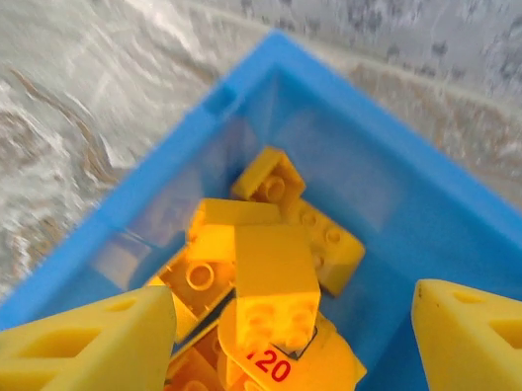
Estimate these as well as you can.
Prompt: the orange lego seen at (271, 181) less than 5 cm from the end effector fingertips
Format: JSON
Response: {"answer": false}

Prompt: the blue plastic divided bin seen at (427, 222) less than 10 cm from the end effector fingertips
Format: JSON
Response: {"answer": true}

